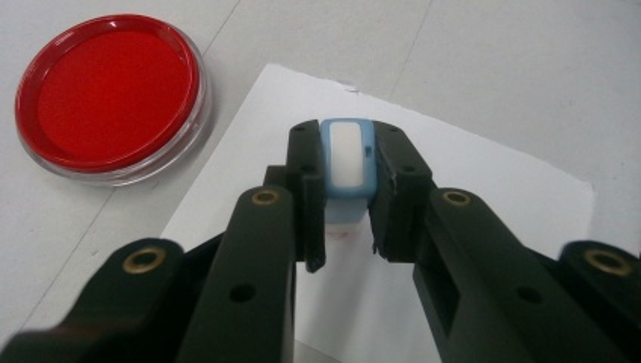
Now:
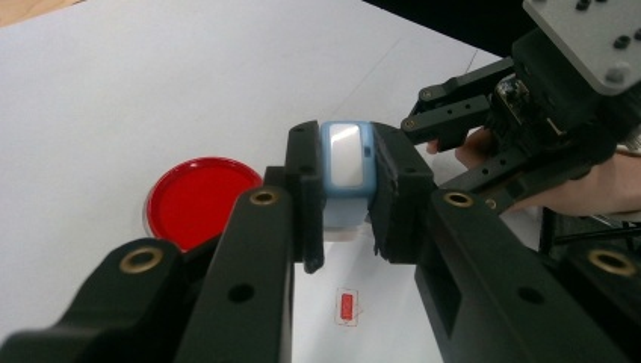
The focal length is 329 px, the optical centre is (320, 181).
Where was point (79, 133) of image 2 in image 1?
out of view
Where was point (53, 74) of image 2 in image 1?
out of view
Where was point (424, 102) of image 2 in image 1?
moved
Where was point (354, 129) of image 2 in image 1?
moved
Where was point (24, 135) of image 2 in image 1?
out of view
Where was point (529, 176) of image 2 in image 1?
moved
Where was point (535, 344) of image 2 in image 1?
on the gripper
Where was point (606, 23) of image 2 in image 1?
out of view
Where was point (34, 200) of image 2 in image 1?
out of view
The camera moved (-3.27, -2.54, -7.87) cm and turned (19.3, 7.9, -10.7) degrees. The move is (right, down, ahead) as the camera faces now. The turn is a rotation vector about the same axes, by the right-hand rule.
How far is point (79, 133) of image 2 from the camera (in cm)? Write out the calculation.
Match in image 1: out of view, so can't triangulate
Estimated depth ≈ 24.1 cm
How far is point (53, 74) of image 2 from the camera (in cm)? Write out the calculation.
Match in image 1: out of view, so can't triangulate
Estimated depth ≈ 27.0 cm
